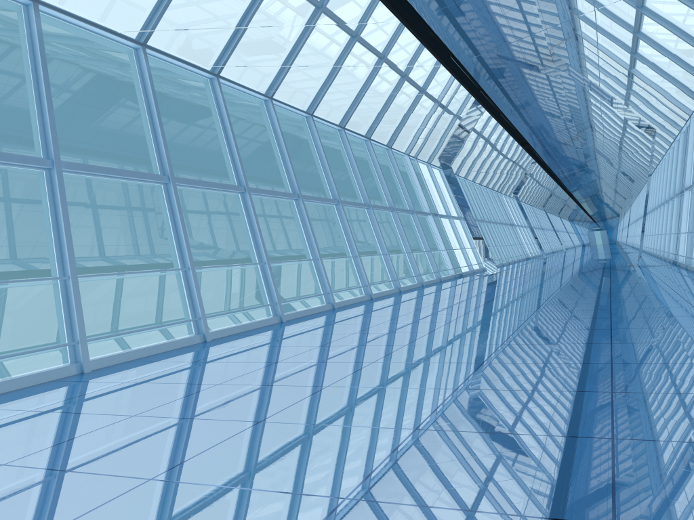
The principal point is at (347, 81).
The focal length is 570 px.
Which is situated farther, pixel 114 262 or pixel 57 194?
pixel 114 262

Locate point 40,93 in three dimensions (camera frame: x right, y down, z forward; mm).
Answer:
(-3803, 146, 7116)

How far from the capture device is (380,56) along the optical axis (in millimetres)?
8431

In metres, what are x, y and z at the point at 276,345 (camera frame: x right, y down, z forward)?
(-0.83, 3.12, 6.76)

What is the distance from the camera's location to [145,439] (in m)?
3.37

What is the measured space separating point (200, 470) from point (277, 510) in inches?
27.4

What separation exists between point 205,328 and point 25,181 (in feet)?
163

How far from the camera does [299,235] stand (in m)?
35.5

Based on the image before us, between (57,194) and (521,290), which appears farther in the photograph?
(521,290)

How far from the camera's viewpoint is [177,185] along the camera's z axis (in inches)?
343

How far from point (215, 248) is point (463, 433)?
39.7 metres

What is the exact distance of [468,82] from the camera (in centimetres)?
997

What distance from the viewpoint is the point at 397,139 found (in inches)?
687

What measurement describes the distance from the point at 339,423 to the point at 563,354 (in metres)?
2.53

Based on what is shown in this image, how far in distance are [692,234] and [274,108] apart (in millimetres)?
12073

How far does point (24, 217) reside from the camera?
4892cm

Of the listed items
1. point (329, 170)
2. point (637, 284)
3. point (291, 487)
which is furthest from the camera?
point (329, 170)

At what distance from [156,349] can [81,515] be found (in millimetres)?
4805

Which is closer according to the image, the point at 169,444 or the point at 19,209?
the point at 169,444

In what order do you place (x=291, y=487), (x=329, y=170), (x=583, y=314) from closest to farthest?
(x=291, y=487) < (x=583, y=314) < (x=329, y=170)

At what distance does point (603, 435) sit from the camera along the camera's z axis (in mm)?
2874

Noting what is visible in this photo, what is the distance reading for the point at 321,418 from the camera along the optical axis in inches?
140

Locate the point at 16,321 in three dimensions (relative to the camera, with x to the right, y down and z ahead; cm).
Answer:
(-2675, 1944, 4646)
